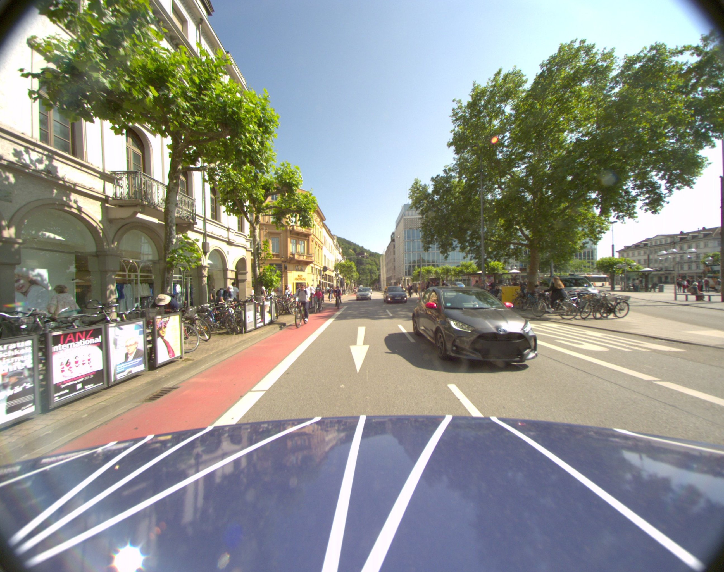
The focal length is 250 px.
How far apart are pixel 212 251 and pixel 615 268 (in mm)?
49755

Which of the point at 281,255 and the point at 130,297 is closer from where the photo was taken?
the point at 130,297

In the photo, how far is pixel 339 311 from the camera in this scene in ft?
56.2

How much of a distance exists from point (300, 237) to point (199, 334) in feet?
111

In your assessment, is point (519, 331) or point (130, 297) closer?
point (519, 331)

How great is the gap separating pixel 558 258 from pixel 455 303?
2038 centimetres

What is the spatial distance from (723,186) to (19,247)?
33682mm

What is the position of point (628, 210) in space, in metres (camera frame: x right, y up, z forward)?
(20.77, 6.12, 19.91)

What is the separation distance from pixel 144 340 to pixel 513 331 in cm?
1015

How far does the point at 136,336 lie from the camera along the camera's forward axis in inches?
169

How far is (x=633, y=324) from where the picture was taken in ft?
32.0

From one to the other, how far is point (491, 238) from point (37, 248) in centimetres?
2978

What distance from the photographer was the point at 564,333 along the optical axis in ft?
28.2

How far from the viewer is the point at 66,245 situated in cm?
776

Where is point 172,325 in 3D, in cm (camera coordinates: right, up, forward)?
(-382, -72, 509)

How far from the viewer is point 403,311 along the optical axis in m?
15.8

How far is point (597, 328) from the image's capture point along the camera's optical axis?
9238 mm

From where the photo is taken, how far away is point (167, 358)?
16.3 ft

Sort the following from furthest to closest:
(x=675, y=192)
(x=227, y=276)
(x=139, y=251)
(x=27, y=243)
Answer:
(x=675, y=192) > (x=227, y=276) > (x=139, y=251) > (x=27, y=243)

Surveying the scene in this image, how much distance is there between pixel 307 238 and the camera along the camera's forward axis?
4030 centimetres

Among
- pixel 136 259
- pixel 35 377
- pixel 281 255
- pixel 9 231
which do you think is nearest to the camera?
pixel 35 377

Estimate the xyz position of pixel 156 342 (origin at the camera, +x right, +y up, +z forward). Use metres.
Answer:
(-3.83, -0.99, 4.71)

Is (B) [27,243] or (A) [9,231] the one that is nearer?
(A) [9,231]
